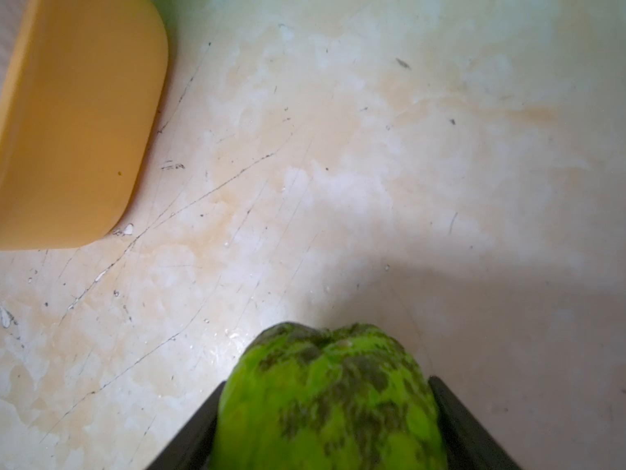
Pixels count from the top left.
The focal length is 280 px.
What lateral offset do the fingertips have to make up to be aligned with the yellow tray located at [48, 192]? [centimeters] Left by 11.5 centimeters.
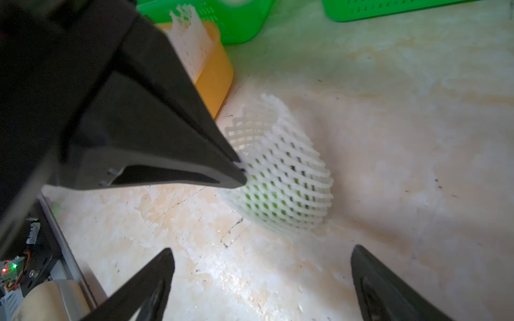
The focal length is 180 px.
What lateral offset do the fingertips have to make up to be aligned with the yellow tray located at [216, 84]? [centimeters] Left by 5.9 centimeters.
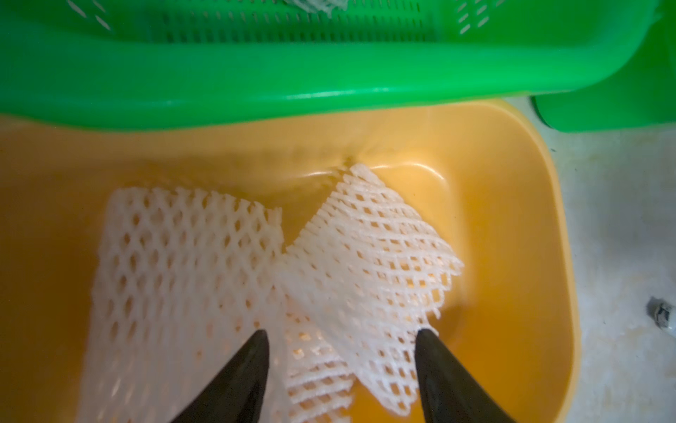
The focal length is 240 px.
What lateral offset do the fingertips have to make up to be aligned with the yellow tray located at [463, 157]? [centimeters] Right by 7.9 centimeters.
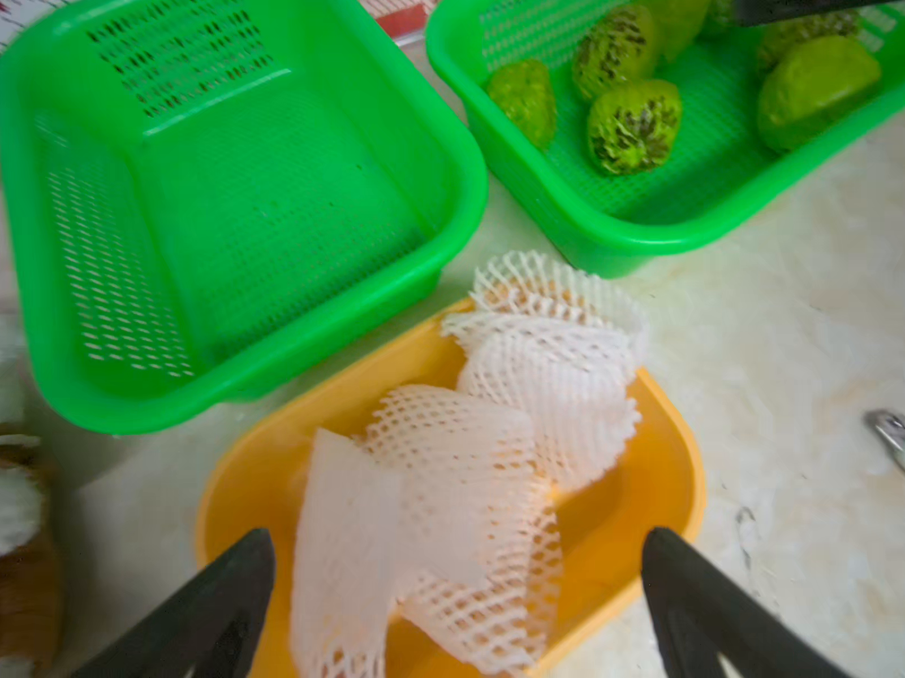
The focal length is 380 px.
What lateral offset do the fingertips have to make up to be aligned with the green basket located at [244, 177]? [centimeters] Left by 20.0 centimeters.
